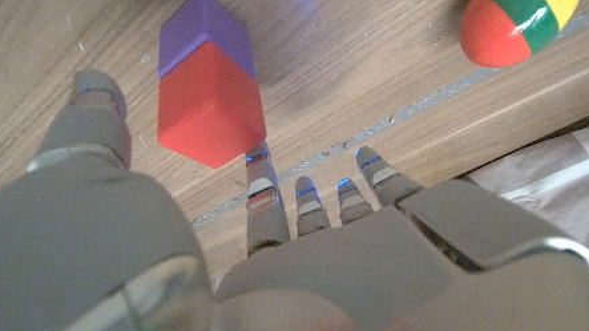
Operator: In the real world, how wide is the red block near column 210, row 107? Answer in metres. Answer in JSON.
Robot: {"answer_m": 0.056}
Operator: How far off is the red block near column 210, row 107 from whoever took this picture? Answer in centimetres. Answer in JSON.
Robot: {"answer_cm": 13.6}
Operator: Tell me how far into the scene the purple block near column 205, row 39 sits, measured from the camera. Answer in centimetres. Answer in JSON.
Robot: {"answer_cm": 15.4}
